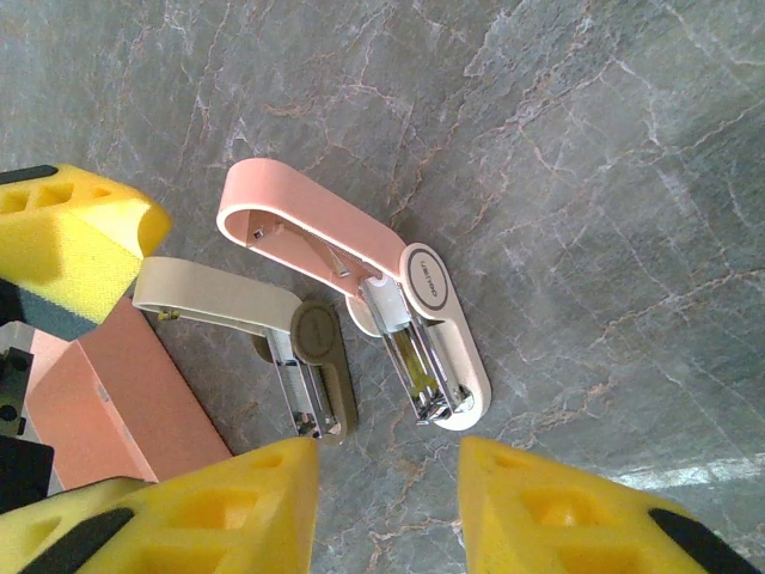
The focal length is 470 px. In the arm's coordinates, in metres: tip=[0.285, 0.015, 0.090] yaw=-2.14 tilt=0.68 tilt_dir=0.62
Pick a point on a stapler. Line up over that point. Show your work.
Stapler: pixel (389, 295)
Going straight down, the gripper lands at: (527, 351)
Offset right in the image: about -0.040 m
Offset up in the image: about 0.017 m
Image right, in the arm's axes = (cos(yaw), sin(yaw)) = (cos(-2.14), sin(-2.14)) = (-0.539, -0.842)
Image up, in the arm's axes = (-sin(yaw), cos(yaw)) = (0.842, -0.539)
Move = offset right * image right + offset up * image up = -0.040 * (-0.539, -0.842) + 0.017 * (0.842, -0.539) = (0.036, 0.025) m
Target = tip + move = (0.285, 0.015) + (0.036, 0.025) = (0.321, 0.040) m
Length of the move = sqrt(0.036^2 + 0.025^2) = 0.044 m
Lined up before moving (within 0.02 m)? 0.044 >= 0.02, so no
